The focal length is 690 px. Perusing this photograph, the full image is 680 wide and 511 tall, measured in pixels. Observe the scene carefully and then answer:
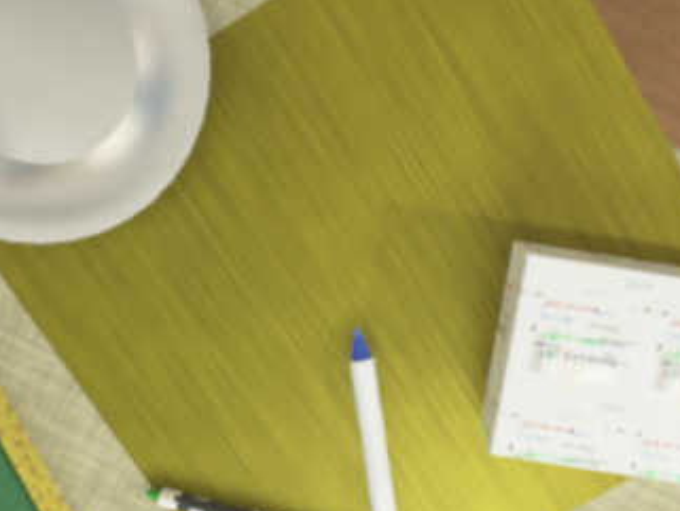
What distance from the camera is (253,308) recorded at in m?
0.34

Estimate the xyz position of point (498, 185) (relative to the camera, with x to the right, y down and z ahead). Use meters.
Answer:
(0.074, -0.032, 0.315)

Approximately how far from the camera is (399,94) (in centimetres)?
31.4

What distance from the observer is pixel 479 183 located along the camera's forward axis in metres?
0.32

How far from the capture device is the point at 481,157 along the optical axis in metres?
0.31

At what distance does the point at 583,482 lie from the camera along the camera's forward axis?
0.33 meters

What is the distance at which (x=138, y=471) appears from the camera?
1.163 feet

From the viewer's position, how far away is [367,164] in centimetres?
32.0

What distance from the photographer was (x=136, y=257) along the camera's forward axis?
0.34 metres
